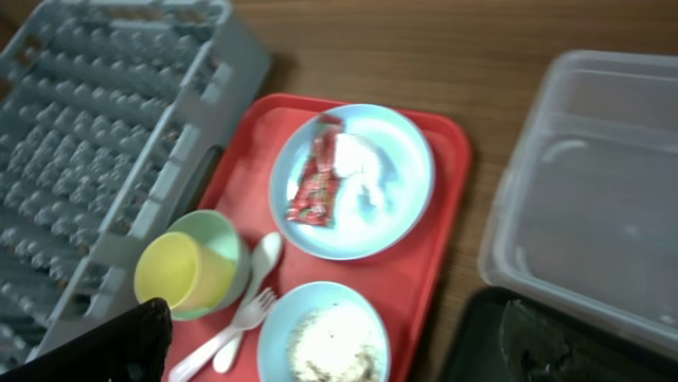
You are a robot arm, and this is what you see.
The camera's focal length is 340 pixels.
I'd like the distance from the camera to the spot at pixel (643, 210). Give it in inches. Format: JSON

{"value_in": 11.6}

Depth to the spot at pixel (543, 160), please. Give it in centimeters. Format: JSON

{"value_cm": 33.5}

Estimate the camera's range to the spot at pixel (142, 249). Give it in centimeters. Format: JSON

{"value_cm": 40.4}

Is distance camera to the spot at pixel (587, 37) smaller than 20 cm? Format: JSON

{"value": false}

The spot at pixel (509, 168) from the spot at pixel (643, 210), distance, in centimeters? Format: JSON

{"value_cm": 11.2}

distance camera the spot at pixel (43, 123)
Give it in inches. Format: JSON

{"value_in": 24.0}

